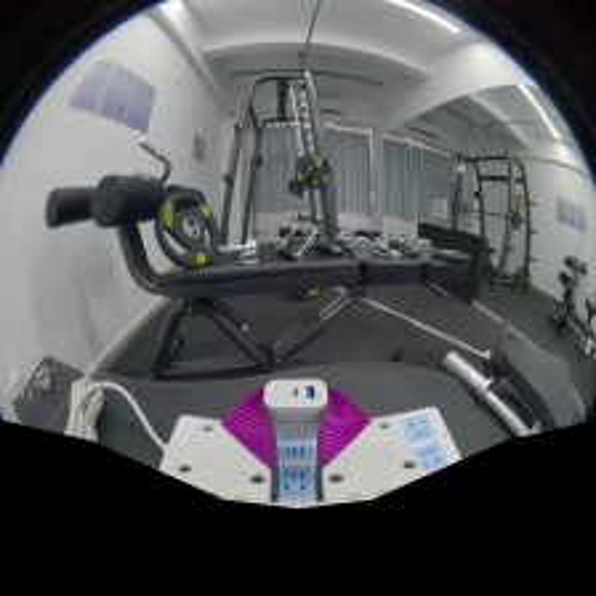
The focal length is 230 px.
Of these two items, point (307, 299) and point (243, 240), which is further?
point (243, 240)

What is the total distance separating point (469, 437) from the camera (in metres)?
0.188

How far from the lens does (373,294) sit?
2.218 metres

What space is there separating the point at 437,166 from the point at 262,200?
4.077 metres

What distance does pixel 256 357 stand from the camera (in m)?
0.883

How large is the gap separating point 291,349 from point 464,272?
0.749 metres

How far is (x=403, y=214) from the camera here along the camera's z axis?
4.413m

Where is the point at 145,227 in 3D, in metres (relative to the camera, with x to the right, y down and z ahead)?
(-1.164, -0.528, 1.426)

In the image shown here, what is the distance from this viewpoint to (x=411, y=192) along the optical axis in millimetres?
4230

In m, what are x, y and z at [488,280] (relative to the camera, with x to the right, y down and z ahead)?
(2.999, -0.259, 2.738)

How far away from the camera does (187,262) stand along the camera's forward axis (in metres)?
0.641

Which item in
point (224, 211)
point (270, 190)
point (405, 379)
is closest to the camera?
point (405, 379)

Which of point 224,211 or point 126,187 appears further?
point 224,211

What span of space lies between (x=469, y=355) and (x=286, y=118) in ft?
11.182

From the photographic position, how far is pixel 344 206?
4.301m

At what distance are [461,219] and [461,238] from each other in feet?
9.551

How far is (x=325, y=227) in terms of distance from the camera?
2057 millimetres

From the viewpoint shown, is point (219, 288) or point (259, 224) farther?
point (259, 224)

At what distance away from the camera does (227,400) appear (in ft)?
0.882

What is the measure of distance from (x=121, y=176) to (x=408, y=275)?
90.8cm

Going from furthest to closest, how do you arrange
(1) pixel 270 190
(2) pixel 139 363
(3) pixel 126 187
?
(1) pixel 270 190, (2) pixel 139 363, (3) pixel 126 187

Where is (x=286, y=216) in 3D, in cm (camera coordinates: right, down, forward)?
(-24.0, -156.3, 435.4)

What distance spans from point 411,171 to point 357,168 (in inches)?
49.56
